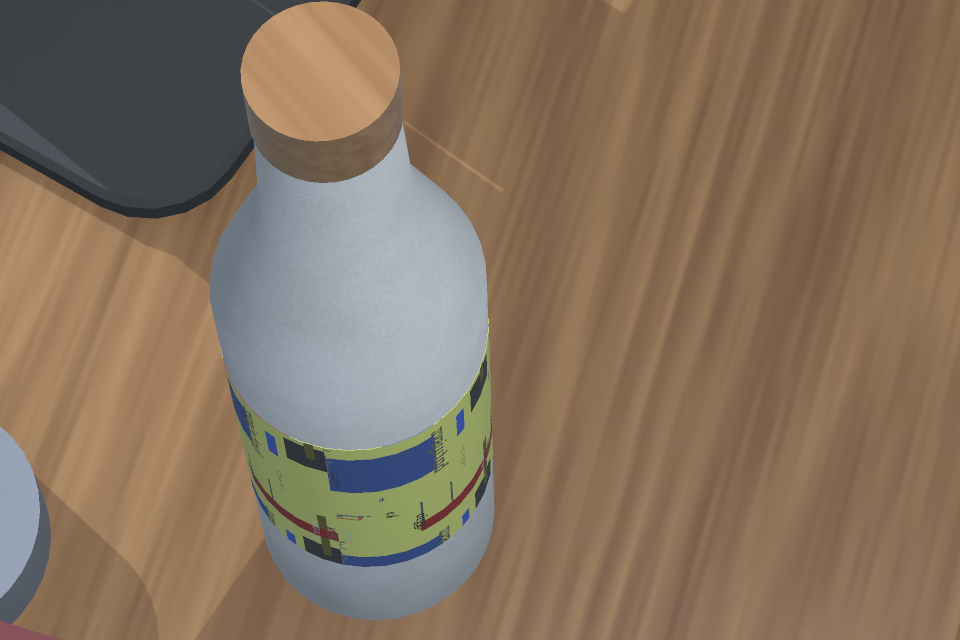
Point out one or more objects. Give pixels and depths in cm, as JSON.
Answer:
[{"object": "bottle", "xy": [354, 329], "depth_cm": 62.1}]

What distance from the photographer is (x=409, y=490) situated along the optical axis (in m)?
0.687

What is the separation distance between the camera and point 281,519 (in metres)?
0.720

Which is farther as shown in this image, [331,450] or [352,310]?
[331,450]

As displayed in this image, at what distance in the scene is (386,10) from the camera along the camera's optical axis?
837mm

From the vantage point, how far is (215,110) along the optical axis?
81.4cm

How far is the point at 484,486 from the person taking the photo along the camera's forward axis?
28.80 inches

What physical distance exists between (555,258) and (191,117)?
0.346 feet

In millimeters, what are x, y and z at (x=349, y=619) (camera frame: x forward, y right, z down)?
(764, -33, 76)

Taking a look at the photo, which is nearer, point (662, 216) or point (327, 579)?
point (327, 579)

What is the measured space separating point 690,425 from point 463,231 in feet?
0.525

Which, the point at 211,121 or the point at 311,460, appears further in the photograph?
the point at 211,121

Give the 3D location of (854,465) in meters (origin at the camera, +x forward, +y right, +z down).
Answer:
(0.779, 0.097, 0.038)

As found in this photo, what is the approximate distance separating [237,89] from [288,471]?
0.167 metres

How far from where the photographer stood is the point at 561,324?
79.7 cm

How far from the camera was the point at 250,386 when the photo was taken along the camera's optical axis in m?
0.649

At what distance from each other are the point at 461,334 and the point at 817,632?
168 mm

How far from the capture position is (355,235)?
597 millimetres
